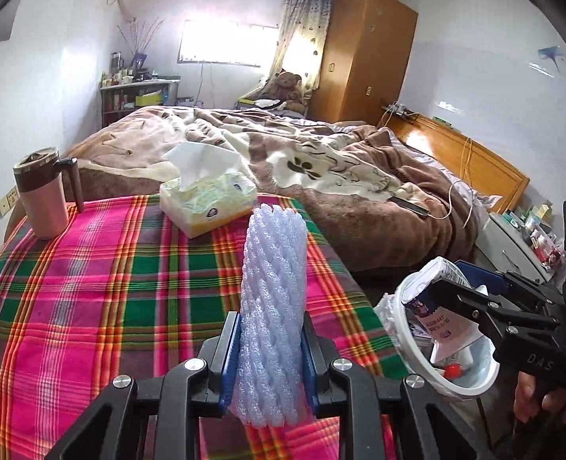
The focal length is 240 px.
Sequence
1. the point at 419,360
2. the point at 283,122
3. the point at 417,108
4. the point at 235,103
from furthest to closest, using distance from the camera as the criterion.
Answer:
the point at 235,103 → the point at 417,108 → the point at 283,122 → the point at 419,360

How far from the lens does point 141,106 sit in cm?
173.3

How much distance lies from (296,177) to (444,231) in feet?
1.855

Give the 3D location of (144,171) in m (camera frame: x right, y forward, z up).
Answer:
(-0.362, 0.560, 0.166)

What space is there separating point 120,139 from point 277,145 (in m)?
0.553

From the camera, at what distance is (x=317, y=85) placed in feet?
7.350

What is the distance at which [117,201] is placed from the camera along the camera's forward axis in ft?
1.155

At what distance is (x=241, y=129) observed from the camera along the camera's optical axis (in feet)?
3.373

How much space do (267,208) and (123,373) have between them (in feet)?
0.638

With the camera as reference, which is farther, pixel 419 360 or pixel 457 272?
pixel 419 360

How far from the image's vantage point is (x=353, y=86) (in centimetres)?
173.5

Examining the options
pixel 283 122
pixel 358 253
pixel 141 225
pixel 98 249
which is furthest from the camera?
pixel 283 122

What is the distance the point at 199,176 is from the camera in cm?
33.4

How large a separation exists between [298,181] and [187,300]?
1.718ft

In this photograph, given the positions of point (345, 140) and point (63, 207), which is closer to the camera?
point (63, 207)

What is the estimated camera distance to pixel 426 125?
58.02 inches

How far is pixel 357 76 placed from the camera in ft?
5.526

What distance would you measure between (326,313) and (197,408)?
231 mm

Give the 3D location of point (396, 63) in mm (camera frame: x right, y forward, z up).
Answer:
(1024, 1640, 1522)

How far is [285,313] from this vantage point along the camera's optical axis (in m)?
0.096

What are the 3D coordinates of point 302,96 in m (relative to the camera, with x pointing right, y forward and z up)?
(0.223, 2.316, 1.427)

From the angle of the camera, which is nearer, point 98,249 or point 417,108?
point 98,249

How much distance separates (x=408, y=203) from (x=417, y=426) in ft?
2.936
